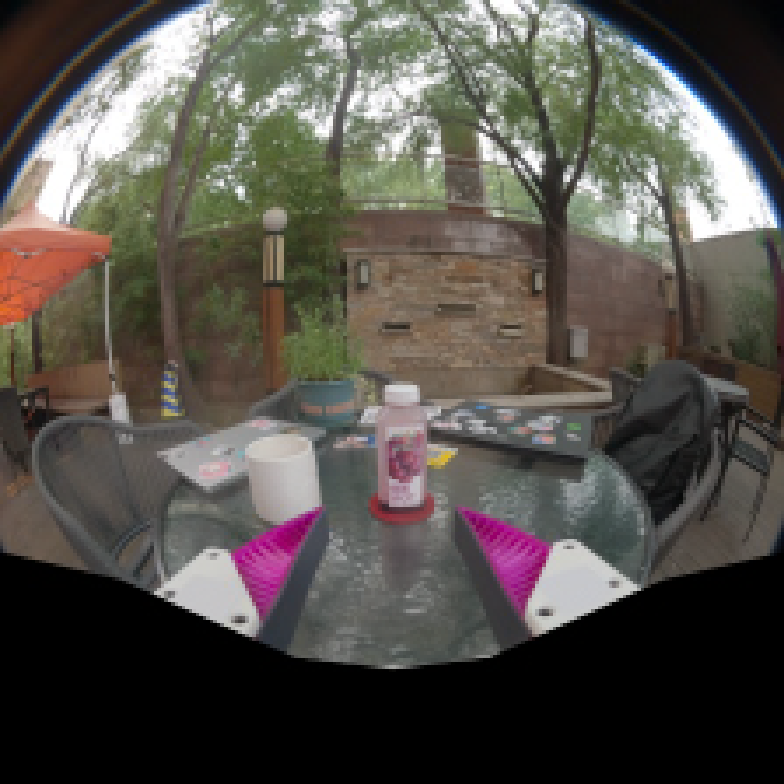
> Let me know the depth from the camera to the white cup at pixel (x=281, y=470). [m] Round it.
0.32 meters
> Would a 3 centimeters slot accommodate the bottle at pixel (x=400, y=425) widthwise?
nope
